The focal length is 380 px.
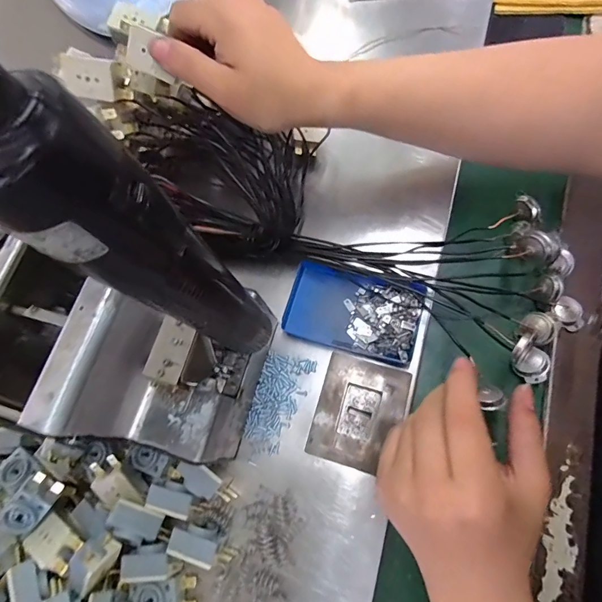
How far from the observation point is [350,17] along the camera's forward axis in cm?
48.9

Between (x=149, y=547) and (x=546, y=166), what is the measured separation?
0.43m

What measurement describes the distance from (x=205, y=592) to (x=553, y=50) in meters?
0.47

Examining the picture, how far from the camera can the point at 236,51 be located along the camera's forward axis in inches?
10.31

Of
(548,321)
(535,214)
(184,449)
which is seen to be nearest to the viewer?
(184,449)

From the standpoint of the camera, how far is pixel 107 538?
27.6 centimetres

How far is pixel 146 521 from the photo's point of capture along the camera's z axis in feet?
0.95

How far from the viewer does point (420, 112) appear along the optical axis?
0.981ft

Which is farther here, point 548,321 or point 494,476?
point 548,321

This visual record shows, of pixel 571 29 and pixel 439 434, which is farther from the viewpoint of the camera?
pixel 571 29

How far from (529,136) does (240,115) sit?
227 mm

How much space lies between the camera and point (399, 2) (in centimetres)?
46.6

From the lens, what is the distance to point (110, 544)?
274 millimetres

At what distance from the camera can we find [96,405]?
0.763 ft

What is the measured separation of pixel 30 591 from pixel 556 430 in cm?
40.9

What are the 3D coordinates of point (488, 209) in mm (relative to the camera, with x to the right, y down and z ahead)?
(194, -94, 396)

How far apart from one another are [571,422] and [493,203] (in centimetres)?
21.7

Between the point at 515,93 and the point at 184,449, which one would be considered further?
the point at 515,93

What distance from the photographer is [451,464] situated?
20.4cm

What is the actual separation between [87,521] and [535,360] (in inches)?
14.89

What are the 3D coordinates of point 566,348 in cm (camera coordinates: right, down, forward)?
(22.5, 4.0, 32.5)

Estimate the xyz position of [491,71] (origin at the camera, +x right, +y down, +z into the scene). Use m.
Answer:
(0.145, -0.175, 0.292)

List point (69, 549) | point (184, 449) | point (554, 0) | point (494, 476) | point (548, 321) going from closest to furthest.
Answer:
point (494, 476)
point (184, 449)
point (69, 549)
point (548, 321)
point (554, 0)
